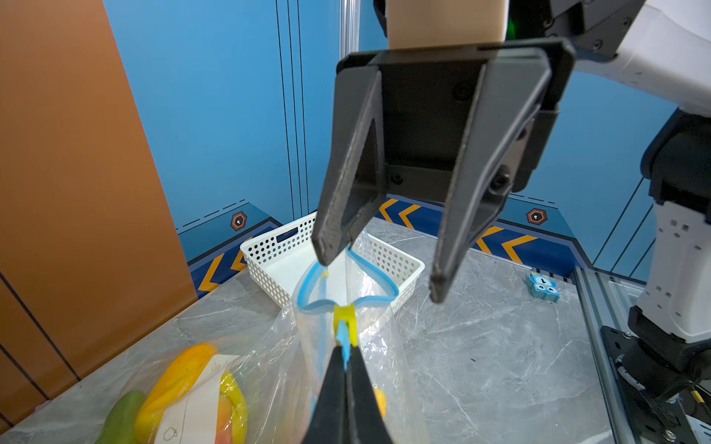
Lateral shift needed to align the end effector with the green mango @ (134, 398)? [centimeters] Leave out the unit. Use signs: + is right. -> -26.1
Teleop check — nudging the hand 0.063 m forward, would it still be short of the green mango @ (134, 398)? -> Yes.
